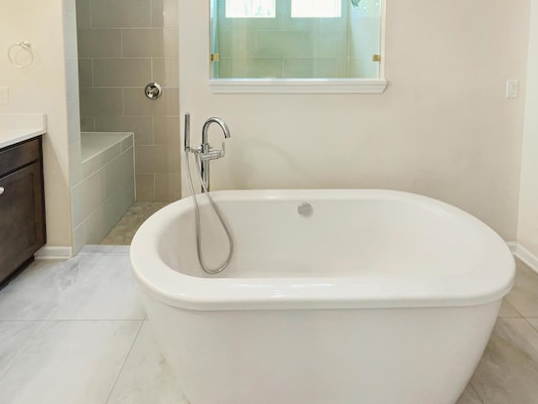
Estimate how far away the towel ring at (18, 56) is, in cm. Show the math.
Endpoints: (23, 40), (22, 68)
True size ≈ 15.6 cm
Apparent size = √((23 - 22)² + (68 - 40)²) = 28 px
Focal length ≈ 630 px
Distance = focal length × true size / apparent size = 630 × 15.6 / 28 = 351.0 cm
